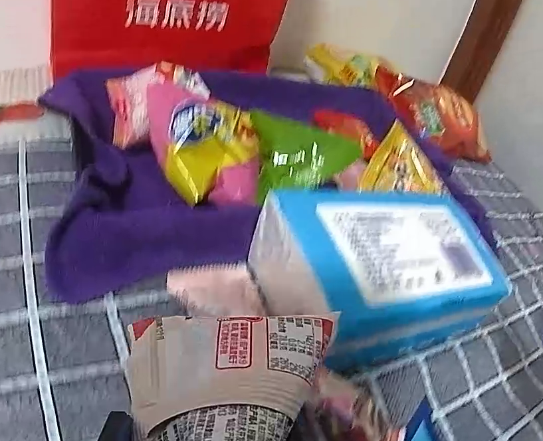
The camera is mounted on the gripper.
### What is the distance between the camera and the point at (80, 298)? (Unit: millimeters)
About 198 millimeters

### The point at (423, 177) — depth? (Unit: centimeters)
About 32.6 centimeters

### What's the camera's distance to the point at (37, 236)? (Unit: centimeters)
About 21.9 centimeters

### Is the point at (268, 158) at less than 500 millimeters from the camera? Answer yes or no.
Yes

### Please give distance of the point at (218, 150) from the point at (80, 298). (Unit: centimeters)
About 12.3 centimeters

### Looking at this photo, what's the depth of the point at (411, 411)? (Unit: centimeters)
About 21.3 centimeters

